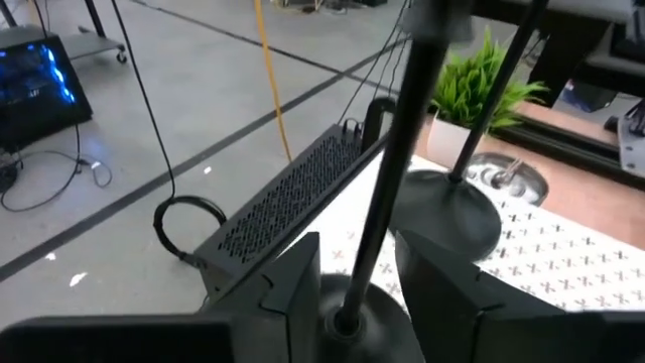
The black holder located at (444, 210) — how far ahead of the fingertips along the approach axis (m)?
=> I'd say 0.062 m.
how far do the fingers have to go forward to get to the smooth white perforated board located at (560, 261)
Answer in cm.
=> 5.4 cm along the approach axis.
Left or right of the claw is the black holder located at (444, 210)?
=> Right, I think.
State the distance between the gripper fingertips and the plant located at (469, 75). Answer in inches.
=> Roughly 13.4 in.
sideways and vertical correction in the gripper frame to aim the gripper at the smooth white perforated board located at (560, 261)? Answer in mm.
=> It's 117 mm right and 43 mm down.
